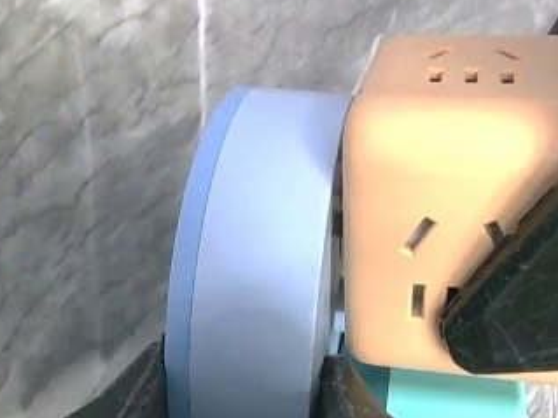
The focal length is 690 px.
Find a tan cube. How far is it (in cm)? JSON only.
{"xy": [466, 123], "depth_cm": 11.0}
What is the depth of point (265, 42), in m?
0.238
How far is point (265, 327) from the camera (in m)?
0.121
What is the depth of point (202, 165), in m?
0.128
